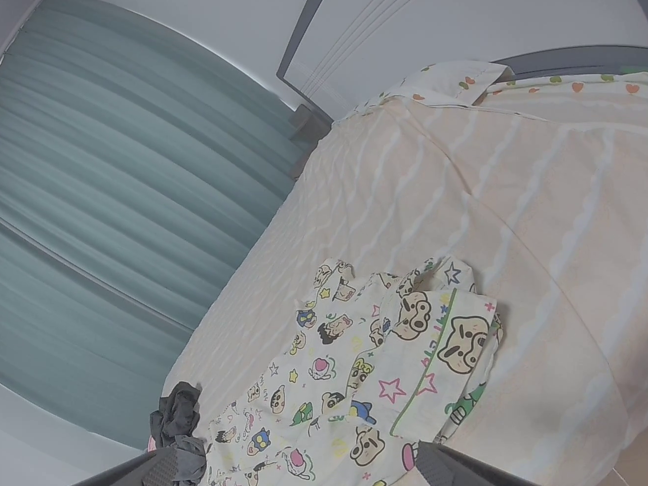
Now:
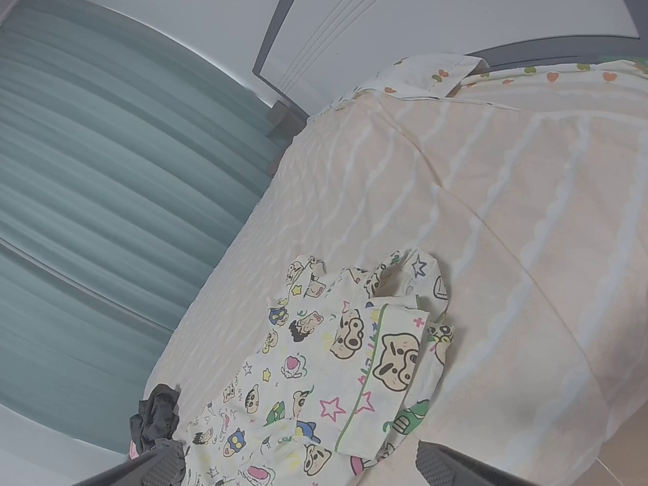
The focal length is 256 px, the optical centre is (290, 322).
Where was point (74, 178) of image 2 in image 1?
[99, 178]
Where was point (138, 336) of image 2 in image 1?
[158, 334]
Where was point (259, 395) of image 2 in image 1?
[285, 395]
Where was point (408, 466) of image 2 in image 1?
hidden
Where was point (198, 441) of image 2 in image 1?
[220, 439]
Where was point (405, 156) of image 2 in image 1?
[435, 163]
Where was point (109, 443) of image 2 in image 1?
[127, 439]
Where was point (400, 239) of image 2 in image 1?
[431, 245]
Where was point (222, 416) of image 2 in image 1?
[247, 415]
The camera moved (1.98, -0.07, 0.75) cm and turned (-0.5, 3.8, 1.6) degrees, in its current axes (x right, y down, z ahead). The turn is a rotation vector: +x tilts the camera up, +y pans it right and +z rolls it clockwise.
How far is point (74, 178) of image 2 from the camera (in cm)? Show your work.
In image 1: (99, 178)
Lens distortion: too large to triangulate
Depth ≈ 117.8 cm
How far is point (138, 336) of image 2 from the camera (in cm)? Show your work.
In image 1: (158, 334)
Lens distortion: too large to triangulate
Depth ≈ 177.7 cm
